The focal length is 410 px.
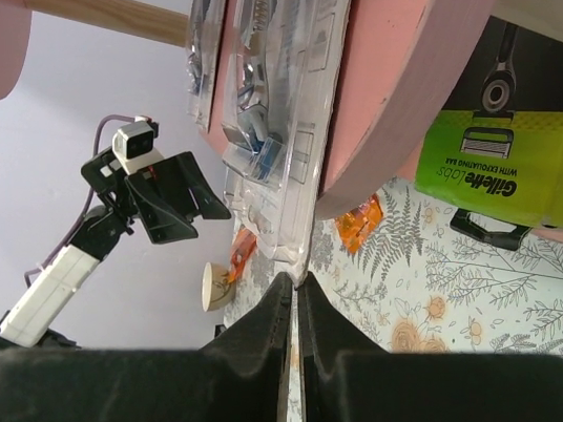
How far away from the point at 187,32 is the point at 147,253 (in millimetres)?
757

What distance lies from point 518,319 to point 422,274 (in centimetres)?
10.3

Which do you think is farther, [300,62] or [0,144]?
[0,144]

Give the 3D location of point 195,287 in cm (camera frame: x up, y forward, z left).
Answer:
(-19.8, 107.6, 22.2)

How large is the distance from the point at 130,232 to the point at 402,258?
1.425 feet

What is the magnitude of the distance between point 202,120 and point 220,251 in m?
0.760

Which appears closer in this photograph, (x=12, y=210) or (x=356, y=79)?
(x=356, y=79)

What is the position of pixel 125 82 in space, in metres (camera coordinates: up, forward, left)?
(0.297, 0.977, 0.360)

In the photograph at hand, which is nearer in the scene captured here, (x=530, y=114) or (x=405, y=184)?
(x=530, y=114)

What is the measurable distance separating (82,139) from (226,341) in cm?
99.8

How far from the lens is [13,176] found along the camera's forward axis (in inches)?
36.24

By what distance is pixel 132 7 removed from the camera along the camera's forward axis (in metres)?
0.379

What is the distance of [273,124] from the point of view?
0.498 ft

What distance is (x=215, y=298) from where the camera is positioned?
94.5 cm

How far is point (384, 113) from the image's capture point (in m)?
0.095

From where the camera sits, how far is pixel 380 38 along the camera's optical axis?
96mm

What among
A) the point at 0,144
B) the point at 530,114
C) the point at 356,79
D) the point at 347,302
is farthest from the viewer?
the point at 0,144

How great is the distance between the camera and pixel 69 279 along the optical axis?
2.145 ft

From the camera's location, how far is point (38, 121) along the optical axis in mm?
926

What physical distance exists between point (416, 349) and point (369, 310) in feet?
0.274

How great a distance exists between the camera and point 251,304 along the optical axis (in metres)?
0.846

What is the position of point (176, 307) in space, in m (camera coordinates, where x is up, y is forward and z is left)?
(-0.248, 1.067, 0.269)

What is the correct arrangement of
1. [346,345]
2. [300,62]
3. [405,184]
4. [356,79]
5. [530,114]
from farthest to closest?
[405,184]
[530,114]
[300,62]
[356,79]
[346,345]
